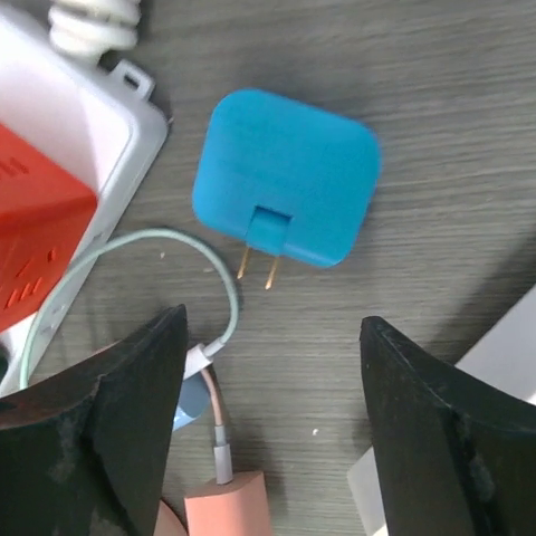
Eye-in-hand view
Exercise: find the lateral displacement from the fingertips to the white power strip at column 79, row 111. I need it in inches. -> left: 2.7 inches
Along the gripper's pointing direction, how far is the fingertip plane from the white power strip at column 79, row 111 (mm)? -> about 68 millimeters
